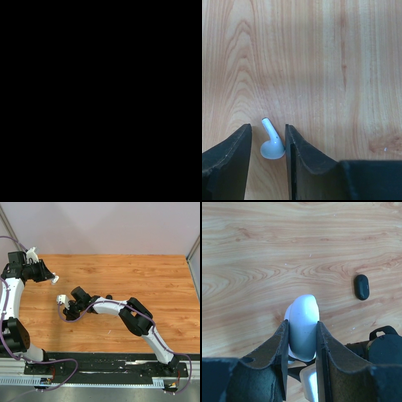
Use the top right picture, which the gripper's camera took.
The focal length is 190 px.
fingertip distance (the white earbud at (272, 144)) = 0.5 in
